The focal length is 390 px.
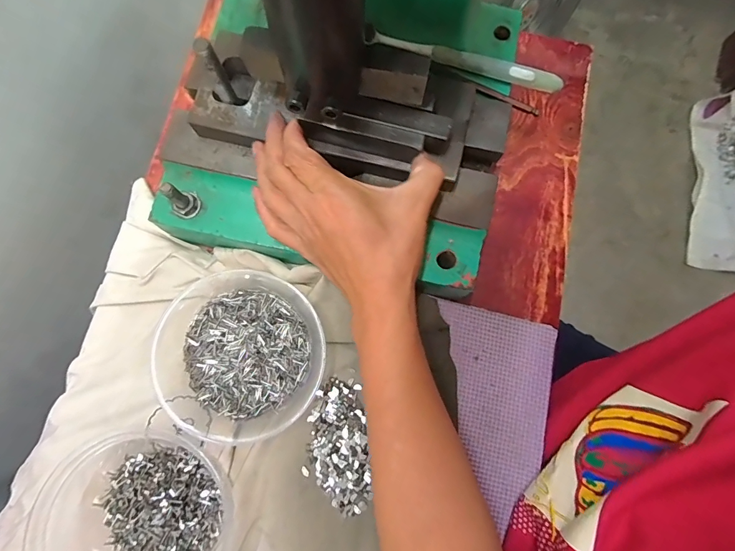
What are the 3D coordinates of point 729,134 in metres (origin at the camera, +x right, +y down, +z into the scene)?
(1.115, -0.436, 1.198)

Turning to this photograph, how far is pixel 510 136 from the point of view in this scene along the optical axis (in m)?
0.380

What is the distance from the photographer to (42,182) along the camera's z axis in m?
0.415

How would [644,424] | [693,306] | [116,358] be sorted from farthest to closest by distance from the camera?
[693,306] > [116,358] > [644,424]

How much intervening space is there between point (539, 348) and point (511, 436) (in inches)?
3.02

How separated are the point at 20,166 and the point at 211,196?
245mm

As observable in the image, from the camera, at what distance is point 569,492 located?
0.889ft

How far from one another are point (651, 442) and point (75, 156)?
614mm

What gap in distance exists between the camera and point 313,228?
24.6cm

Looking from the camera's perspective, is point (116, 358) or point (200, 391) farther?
point (116, 358)

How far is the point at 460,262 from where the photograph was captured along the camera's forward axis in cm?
29.5

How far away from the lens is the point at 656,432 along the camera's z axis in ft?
0.824

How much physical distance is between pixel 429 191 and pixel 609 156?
45.79 inches

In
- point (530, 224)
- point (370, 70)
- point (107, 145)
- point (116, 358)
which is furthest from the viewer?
point (107, 145)

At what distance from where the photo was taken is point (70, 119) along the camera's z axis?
437 millimetres

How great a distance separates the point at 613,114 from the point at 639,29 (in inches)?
14.87

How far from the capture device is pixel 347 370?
1.056ft

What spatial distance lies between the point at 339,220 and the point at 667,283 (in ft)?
4.053

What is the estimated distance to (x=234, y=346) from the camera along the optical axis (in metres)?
0.296

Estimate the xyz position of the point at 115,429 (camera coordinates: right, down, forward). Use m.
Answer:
(-0.203, 0.125, 0.313)

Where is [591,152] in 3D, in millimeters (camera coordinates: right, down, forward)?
(656, -362, 1140)

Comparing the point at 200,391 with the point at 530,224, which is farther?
the point at 530,224

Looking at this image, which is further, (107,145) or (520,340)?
(107,145)
